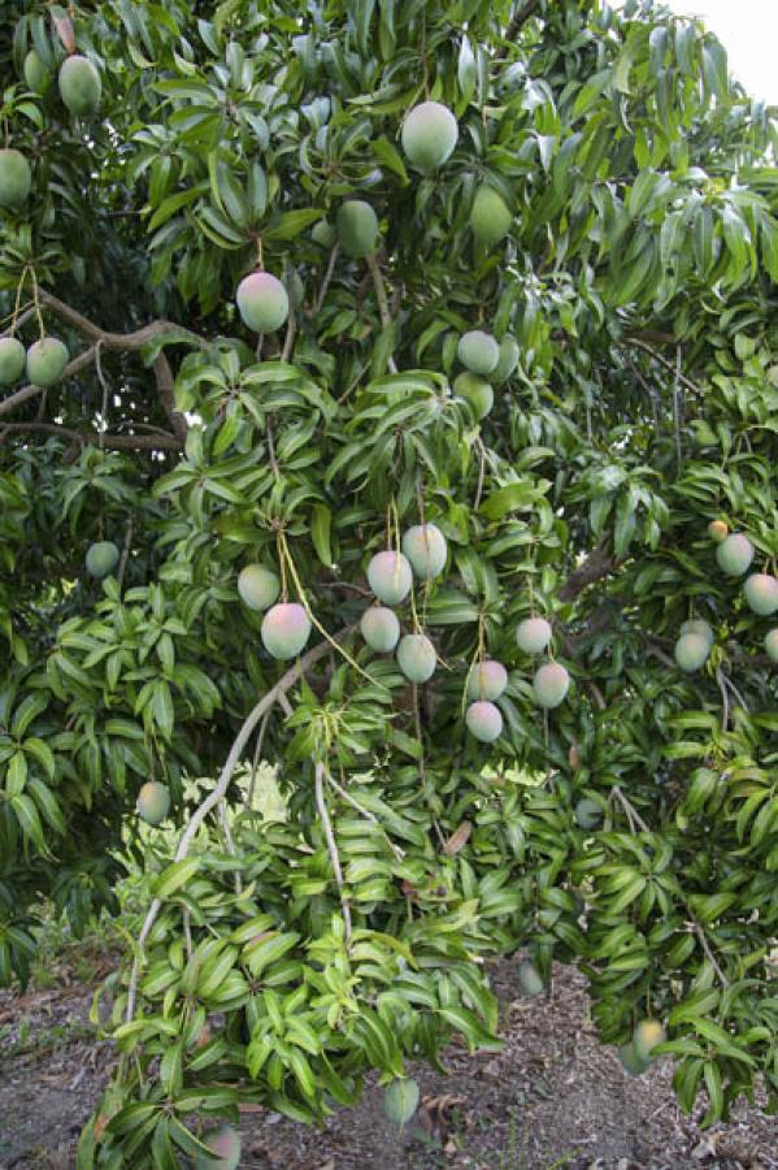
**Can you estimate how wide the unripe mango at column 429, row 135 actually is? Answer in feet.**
0.3 feet

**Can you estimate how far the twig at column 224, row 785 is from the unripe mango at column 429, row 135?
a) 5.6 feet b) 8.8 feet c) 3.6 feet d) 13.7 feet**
c

